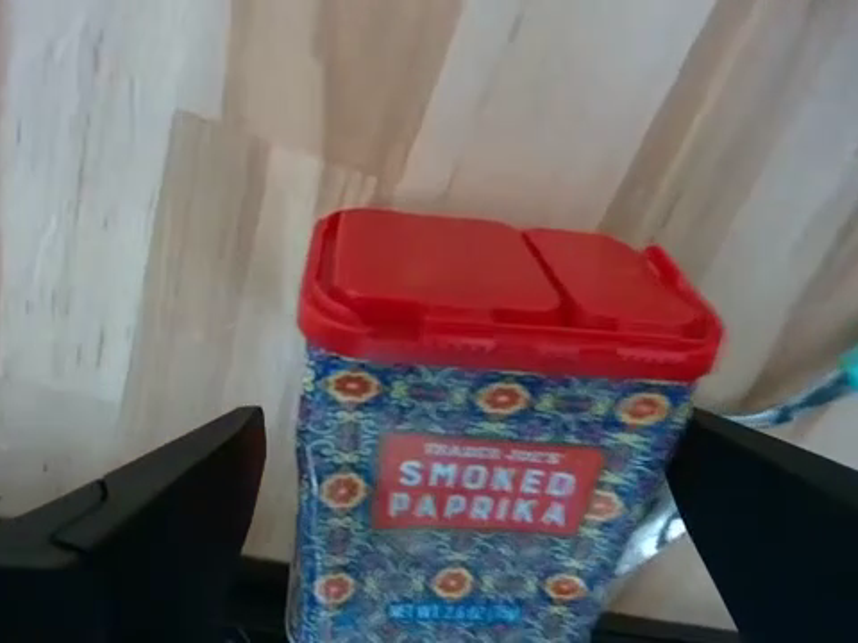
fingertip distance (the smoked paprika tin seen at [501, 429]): 0.021 m
